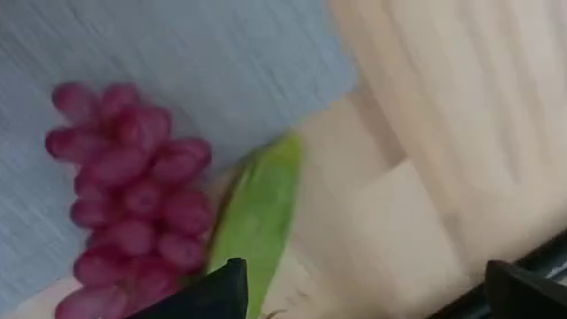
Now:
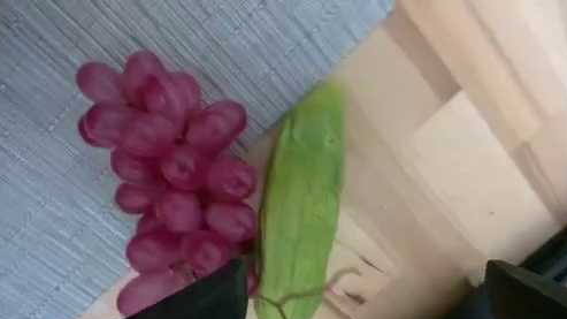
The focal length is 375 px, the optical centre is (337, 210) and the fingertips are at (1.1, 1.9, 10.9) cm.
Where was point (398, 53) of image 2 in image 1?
[358, 122]
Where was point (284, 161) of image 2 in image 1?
[239, 202]
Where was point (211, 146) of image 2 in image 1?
[174, 182]
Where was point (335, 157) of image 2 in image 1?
[286, 206]
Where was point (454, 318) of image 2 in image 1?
out of view
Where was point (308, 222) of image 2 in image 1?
[254, 259]
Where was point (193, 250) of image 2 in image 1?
[141, 273]
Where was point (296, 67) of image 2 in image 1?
[265, 118]
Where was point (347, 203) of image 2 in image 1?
[292, 242]
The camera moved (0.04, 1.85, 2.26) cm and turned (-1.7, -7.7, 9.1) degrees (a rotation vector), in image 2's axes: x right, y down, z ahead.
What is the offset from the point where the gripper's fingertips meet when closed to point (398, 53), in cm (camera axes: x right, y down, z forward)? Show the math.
Same point in image 1: (358, 122)
Lens distortion: small
Corrected for the turn = (358, 122) rotated by (1.7, 7.7, -9.1) degrees = (394, 103)
Shift in y = 103 - 53 = 50 px
Pixels from centre = 103 - 210 = -107 px
Depth = (focal length * move down - pixels from centre * move ahead) / shift = (375 * 1.85 - (-107) * 2.26) / 50 = (693.75 - (-241.82)) / 50 = 935.57 / 50 = 18.7 cm
Right of the camera = (x - centre x) * depth / focal length = (398 - 337) * 18.7 / 375 = 3.0 cm
Down from the camera = (y - centre y) * depth / focal length = (53 - 210) * 18.7 / 375 = -7.8 cm
From the fingertips = (right, down, depth) - fingertips = (3.0, -7.8, 18.7) - (1.1, 1.9, 10.9) = (1.9, -9.7, 7.8) cm
Is that point where the fingertips would close? no
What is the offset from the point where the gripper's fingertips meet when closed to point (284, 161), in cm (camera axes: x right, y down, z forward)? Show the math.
Same point in image 1: (239, 202)
Lens distortion: small
Corrected for the turn = (239, 202) rotated by (1.7, 7.7, -9.1) degrees = (290, 203)
Shift in y = 203 - 161 = 42 px
Pixels from centre = 203 - 210 = -7 px
Depth = (focal length * move down - pixels from centre * move ahead) / shift = (375 * 1.85 - (-7) * 2.26) / 42 = (693.75 - (-15.82)) / 42 = 709.57 / 42 = 16.9 cm
Right of the camera = (x - centre x) * depth / focal length = (284 - 337) * 16.9 / 375 = -2.4 cm
Down from the camera = (y - centre y) * depth / focal length = (161 - 210) * 16.9 / 375 = -2.2 cm
From the fingertips = (right, down, depth) - fingertips = (-2.4, -2.2, 16.9) - (1.1, 1.9, 10.9) = (-3.5, -4.1, 6.0) cm
Is that point where the fingertips would close? no
